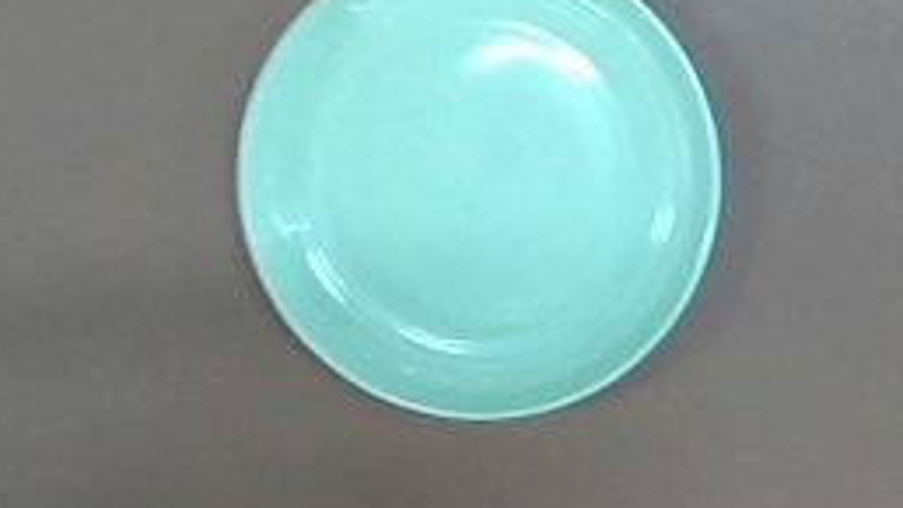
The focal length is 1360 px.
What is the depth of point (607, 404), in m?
0.599
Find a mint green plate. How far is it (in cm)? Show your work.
Position in the image: (481, 134)
Opposite edges: (239, 178), (719, 178)
Size in the image = 719 - 239 = 480 px
True size ~ 19.8 cm
Depth = focal length * true size / size in the image = 1360 * 19.8 / 480 = 56.1 cm
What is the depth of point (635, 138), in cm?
57.3
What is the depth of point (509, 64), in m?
0.571
